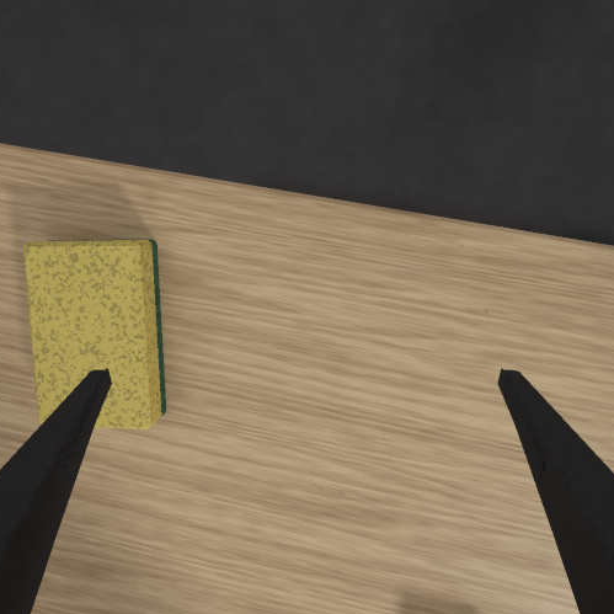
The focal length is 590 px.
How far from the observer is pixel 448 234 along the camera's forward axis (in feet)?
0.94

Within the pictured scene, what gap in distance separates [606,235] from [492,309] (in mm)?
1013

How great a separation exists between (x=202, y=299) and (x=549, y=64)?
106.8cm

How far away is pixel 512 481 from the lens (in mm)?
301

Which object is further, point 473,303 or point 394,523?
point 394,523

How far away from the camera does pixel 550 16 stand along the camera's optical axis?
1.11 m

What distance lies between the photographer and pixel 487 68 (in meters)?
1.14

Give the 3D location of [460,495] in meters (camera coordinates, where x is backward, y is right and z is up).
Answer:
(-0.306, 0.079, -0.097)

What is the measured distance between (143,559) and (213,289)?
16.4 centimetres

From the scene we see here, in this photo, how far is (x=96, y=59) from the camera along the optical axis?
123.9cm

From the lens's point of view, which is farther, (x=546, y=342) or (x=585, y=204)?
(x=585, y=204)

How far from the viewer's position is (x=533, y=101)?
113.8cm

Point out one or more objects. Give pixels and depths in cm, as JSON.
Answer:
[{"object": "sponge", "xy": [97, 325], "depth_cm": 29.2}]

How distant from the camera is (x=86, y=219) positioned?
30.9 cm

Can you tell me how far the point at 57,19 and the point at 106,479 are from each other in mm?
1222

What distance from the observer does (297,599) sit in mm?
329

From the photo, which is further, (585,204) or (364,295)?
(585,204)

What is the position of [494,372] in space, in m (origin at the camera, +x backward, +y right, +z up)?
(-0.293, 0.093, -0.032)
